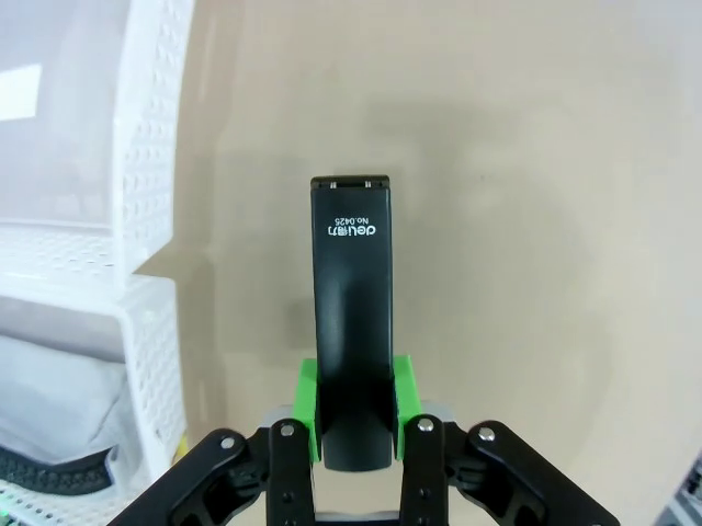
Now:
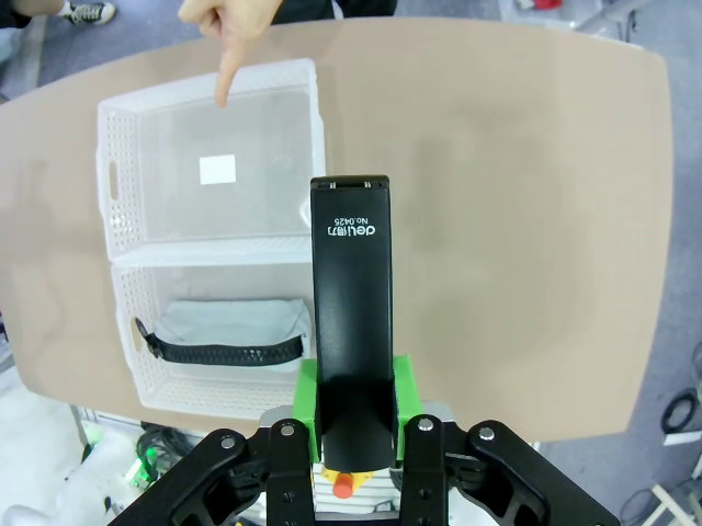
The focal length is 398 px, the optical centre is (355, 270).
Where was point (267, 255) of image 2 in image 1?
[32, 281]
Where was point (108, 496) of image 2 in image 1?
out of view
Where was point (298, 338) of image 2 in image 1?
[103, 455]
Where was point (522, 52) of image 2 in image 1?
out of view
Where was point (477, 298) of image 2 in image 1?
[480, 399]
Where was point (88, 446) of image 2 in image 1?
out of view
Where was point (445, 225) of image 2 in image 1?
[442, 247]
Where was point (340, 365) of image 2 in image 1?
moved
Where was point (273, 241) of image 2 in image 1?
[72, 243]
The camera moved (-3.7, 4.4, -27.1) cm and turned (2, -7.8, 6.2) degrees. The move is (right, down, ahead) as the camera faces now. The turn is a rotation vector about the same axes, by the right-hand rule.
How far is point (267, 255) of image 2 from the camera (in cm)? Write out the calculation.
Same point in image 1: (32, 281)
Lens distortion: too large to triangulate
Estimated depth ≈ 44.1 cm
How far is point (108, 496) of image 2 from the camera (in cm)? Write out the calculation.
Same point in image 1: out of view, so can't triangulate
Estimated depth ≈ 62.3 cm
